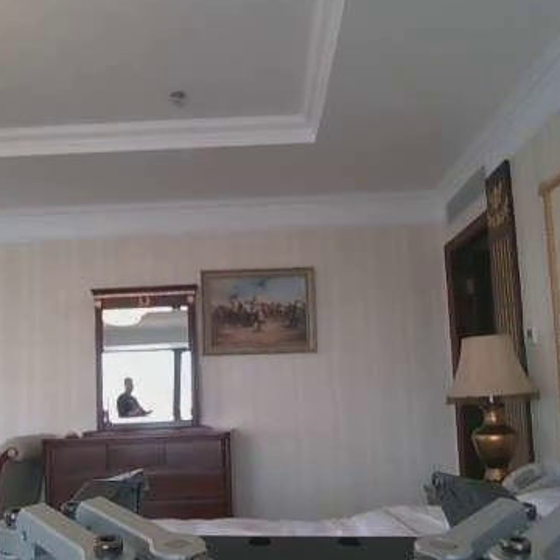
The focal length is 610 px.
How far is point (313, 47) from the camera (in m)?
2.711
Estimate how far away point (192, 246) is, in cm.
433.8
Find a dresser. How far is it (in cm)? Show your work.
Pixel: (185, 462)
Edges: (45, 472), (230, 472)
Size in the image = 230 − 45 = 185 px
Physical size ≈ 113.5 cm
Depth = focal length × physical size ÷ size in the image = 610 × 113.5 ÷ 185 = 374.2 cm
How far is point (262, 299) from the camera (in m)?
4.298
